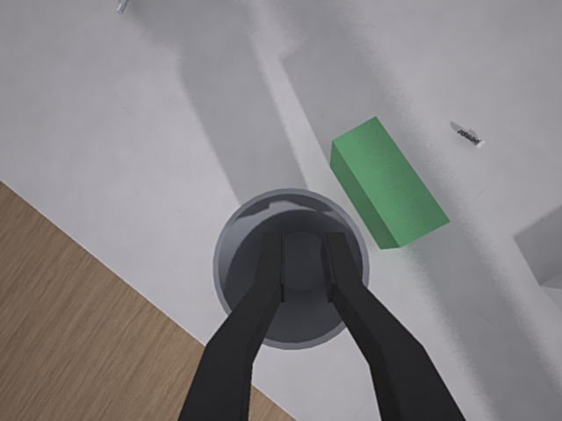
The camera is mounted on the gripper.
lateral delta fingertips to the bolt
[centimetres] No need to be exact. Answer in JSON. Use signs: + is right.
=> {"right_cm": 15}
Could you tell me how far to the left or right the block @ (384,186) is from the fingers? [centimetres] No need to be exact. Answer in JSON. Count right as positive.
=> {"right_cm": 6}
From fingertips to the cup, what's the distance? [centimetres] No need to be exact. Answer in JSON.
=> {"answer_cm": 9}
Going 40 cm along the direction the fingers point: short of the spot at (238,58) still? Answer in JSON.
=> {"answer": false}
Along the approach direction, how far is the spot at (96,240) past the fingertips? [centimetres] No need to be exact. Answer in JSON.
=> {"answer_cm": 9}
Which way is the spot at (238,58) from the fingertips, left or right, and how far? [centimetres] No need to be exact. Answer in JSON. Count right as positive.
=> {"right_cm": -6}
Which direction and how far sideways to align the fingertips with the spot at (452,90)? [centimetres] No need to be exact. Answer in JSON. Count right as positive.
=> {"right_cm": 14}
